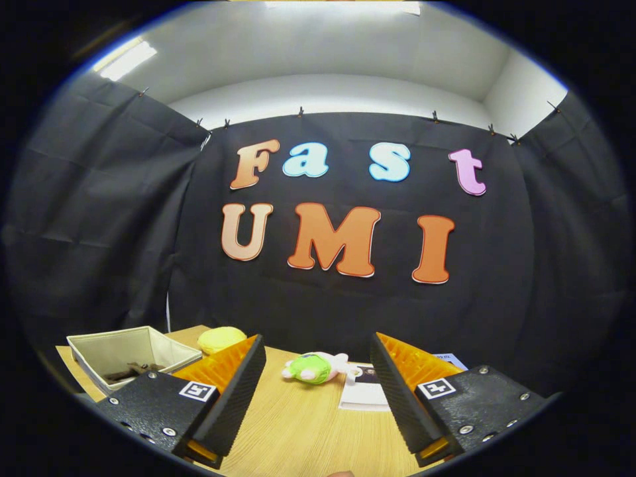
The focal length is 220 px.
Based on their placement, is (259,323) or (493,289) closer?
(493,289)

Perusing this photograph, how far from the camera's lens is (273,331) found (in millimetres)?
843

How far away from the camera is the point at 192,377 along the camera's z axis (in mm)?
70

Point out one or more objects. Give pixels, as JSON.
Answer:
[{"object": "wooden table", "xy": [305, 430]}, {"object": "open pale storage box", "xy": [122, 348]}]

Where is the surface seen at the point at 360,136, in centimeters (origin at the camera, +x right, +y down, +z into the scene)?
(21.0, -58.6, 95.7)

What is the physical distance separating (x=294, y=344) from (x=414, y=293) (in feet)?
1.78

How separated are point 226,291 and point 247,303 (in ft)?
0.45

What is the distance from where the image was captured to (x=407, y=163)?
0.87 m

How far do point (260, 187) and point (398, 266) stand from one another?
764mm

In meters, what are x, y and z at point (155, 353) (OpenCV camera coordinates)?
(-0.369, 0.290, 0.314)

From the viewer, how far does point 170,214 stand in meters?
1.00

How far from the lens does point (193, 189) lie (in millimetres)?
1113

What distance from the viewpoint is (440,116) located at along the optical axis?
0.94 m

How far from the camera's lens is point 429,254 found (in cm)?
75.6

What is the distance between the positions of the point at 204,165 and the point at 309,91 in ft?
3.20

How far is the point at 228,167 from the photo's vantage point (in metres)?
1.12

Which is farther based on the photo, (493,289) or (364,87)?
(364,87)

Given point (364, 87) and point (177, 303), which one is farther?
point (364, 87)
